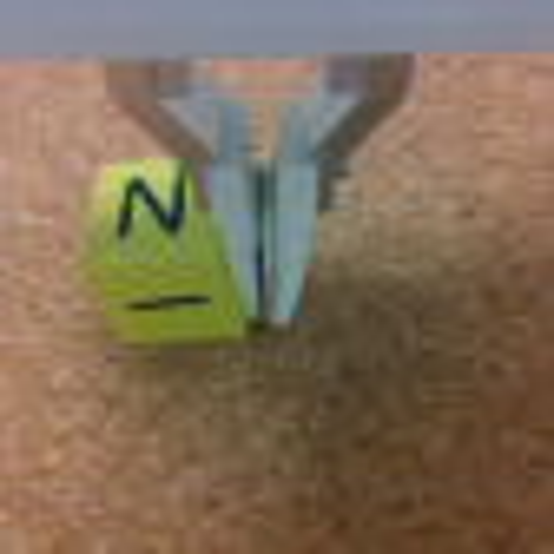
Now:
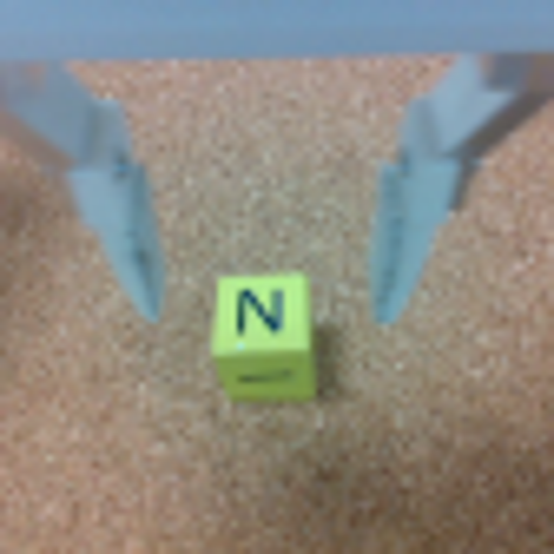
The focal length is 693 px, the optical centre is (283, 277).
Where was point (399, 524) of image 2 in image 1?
[25, 520]
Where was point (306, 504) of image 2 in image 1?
out of view
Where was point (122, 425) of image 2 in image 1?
out of view
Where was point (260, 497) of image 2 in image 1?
out of view
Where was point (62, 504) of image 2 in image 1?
out of view
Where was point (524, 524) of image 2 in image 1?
[198, 498]
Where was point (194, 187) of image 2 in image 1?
out of view
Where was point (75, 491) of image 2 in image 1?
out of view
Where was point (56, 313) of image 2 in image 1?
out of view
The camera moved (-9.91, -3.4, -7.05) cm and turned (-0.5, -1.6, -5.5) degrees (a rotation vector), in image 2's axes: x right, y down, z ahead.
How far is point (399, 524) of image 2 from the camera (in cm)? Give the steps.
Same point in image 1: (25, 520)
Lens distortion: small
Corrected for the turn = (25, 520) rotated by (0.5, 1.6, 5.5) degrees = (26, 486)
Shift in x = 26 - 399 = -373 px
Pixels from centre = 26 - 283 = -257 px
Depth = (focal length * move right - pixels from centre * move ahead) / shift = (693 * (-9.91) - (-257) * (-7.05)) / (-373) = (-6867.63 - 1811.85) / (-373) = -8679.48 / (-373) = 23.3 cm
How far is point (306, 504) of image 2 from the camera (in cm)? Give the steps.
Same point in image 1: out of view, so can't triangulate
Depth by eye ≈ 24.3 cm
